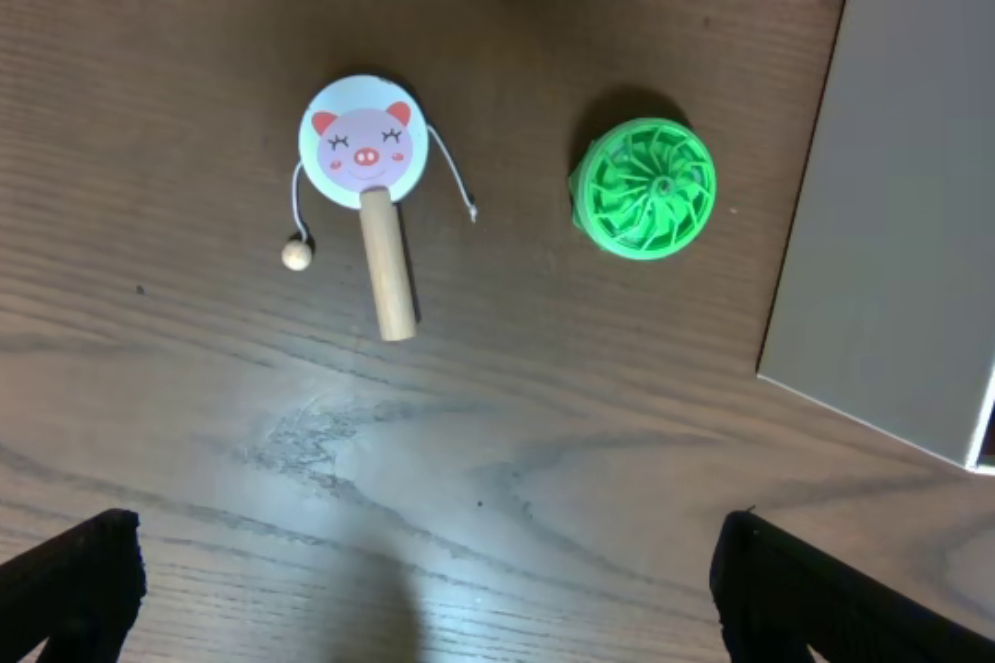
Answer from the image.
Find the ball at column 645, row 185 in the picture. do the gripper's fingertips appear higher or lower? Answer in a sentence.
In the picture, the gripper's fingertips appear lower than the ball at column 645, row 185.
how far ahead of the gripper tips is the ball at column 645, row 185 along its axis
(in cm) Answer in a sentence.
For the fingertips to be even with the ball at column 645, row 185, the arm must advance 14.7 centimeters.
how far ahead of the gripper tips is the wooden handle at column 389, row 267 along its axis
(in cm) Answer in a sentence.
For the fingertips to be even with the wooden handle at column 389, row 267, the arm must advance 15.0 centimeters.
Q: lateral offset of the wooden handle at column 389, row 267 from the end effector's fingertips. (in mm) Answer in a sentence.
The TCP must translate sideways to align with the wooden handle at column 389, row 267, by 11 millimeters left.
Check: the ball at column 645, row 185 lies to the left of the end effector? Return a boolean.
false
